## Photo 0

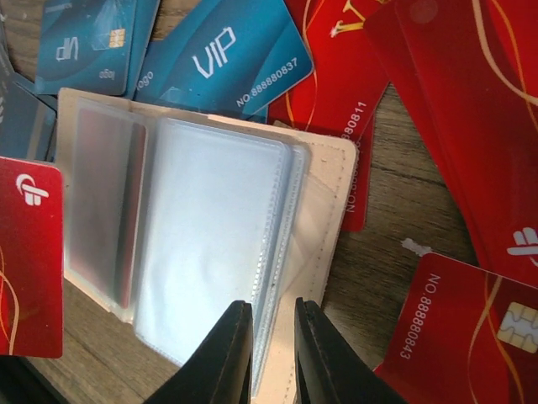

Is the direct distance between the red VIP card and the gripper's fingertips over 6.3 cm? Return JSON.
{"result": true}
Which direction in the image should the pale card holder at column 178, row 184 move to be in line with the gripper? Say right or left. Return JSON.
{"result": "right"}
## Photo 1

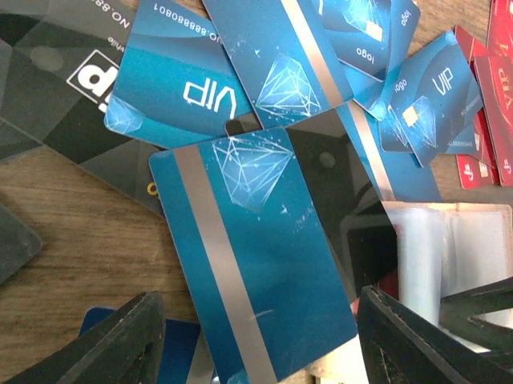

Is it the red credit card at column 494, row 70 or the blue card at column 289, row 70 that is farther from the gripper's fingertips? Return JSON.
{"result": "red credit card"}
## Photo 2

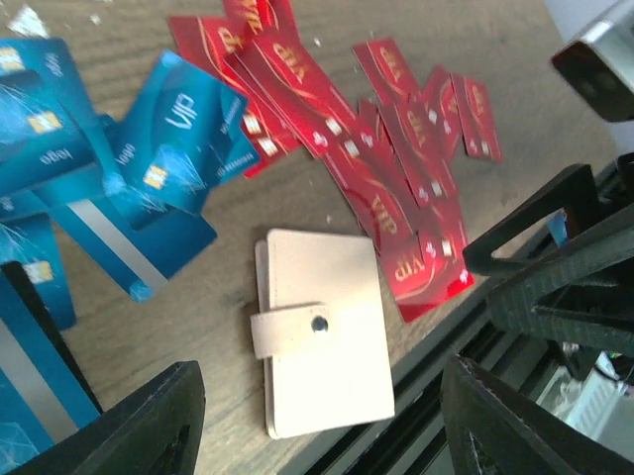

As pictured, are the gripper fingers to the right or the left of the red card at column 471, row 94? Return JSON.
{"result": "left"}
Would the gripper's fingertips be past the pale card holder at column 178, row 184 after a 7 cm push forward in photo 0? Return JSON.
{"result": true}
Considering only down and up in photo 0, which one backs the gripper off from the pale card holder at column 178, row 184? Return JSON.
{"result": "down"}
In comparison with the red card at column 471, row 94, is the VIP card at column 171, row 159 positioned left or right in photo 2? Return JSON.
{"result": "left"}
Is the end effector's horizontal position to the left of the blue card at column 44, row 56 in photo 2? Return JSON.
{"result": false}
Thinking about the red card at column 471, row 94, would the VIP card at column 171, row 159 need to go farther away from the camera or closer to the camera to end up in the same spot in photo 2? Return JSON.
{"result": "farther"}
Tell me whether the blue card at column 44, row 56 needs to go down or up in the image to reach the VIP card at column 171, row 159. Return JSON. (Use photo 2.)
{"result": "down"}
